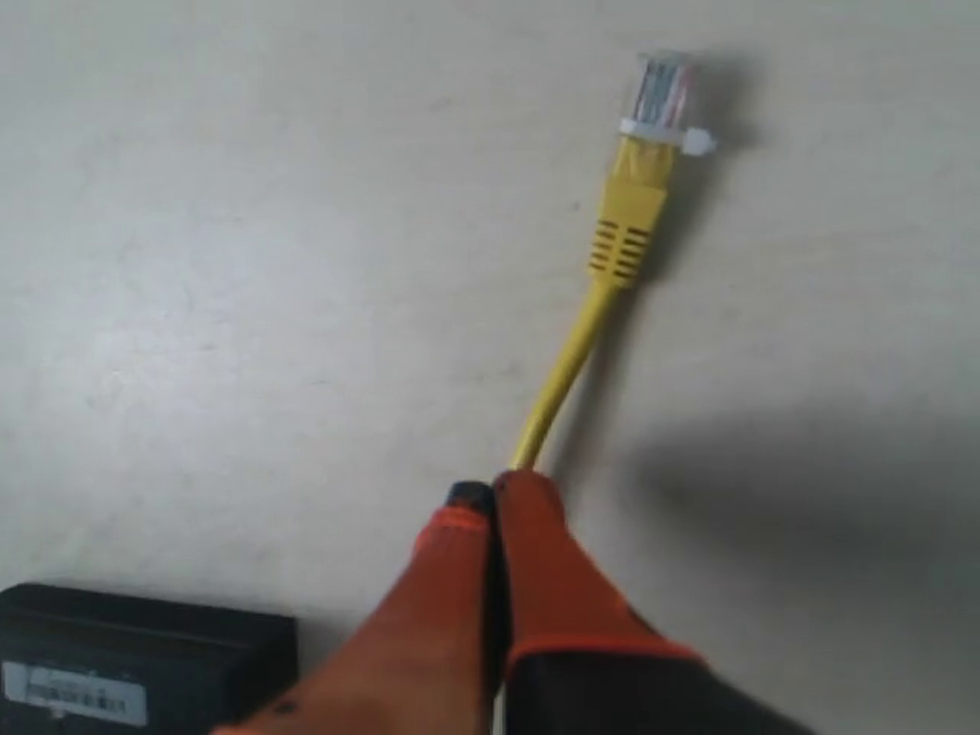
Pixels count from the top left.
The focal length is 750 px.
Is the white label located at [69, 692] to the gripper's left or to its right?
Left
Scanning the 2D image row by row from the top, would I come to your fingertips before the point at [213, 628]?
Yes
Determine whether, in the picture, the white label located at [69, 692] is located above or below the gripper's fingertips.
Below
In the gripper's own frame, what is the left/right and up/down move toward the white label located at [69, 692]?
Left by 0.09 m, then down by 0.05 m
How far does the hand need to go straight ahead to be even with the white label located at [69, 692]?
0.02 m
